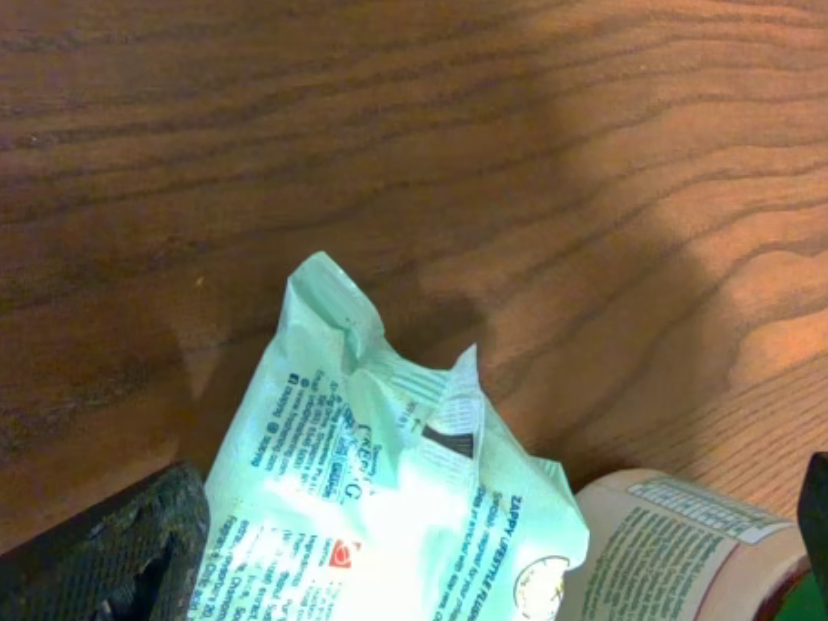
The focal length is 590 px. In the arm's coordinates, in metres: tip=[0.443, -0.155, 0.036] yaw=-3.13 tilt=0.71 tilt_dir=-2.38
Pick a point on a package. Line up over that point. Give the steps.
Package: at (393, 519)
Where the gripper would land: (461, 497)
Offset right in the image ≈ -0.010 m
Offset up in the image ≈ -0.004 m
Image right, in the arm's axes = (cos(yaw), sin(yaw)) = (cos(-3.13), sin(-3.13)) = (-1.000, -0.012)
Image up, in the arm's axes = (-sin(yaw), cos(yaw)) = (0.012, -1.000)
Move = offset right * image right + offset up * image up = -0.010 * (-1.000, -0.012) + (-0.004) * (0.012, -1.000) = (0.010, 0.004) m
New position = tip + move = (0.443, -0.155) + (0.010, 0.004) = (0.453, -0.151) m
Distance to move = sqrt(0.010^2 + 0.004^2) = 0.011 m
Lined up before the move (within 0.02 m)? 0.011 < 0.02, so yes
